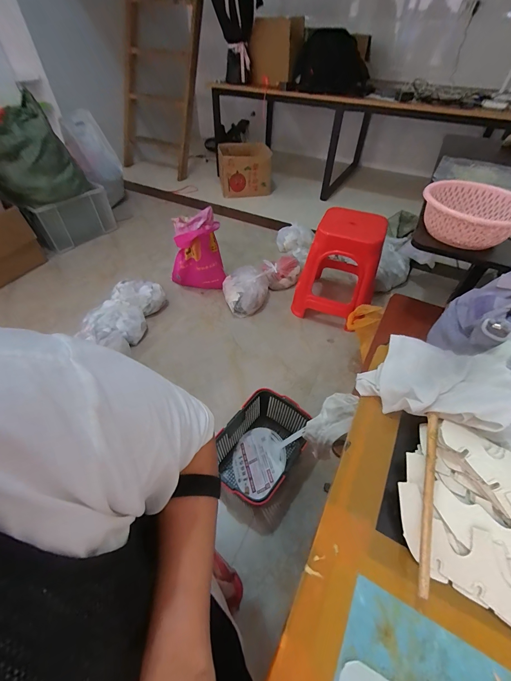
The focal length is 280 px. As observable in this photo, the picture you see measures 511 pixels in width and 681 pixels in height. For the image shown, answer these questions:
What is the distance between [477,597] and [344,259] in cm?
179.8

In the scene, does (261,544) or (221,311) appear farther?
(221,311)

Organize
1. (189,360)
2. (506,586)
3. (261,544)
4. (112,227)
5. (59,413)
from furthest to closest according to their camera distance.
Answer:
1. (112,227)
2. (189,360)
3. (261,544)
4. (506,586)
5. (59,413)

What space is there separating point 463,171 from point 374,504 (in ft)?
4.228

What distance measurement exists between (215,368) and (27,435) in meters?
1.223

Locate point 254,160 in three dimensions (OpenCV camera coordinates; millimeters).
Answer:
(-9, -1594, 2476)

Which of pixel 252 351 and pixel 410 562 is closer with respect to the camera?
pixel 410 562

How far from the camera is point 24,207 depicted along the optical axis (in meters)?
1.724

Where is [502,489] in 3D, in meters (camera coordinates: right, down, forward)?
(0.236, 0.143, 0.267)

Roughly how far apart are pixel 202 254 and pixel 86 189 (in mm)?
1080

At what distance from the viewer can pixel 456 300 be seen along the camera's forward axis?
0.662 meters

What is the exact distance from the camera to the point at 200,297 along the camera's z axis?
1.660 meters

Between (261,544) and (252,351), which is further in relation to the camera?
(252,351)

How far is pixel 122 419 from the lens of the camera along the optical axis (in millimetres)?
181

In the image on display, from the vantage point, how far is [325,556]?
27.1 cm

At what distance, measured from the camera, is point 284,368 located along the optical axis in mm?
1323

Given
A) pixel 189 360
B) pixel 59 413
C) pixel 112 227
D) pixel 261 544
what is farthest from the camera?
pixel 112 227

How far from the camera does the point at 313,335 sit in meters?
1.464

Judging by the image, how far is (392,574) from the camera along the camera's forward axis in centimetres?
26.3

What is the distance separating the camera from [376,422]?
365mm

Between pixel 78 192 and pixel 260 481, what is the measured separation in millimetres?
2159

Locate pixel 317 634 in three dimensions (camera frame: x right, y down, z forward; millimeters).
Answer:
(52, 249, 236)

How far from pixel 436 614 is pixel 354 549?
7.7 cm
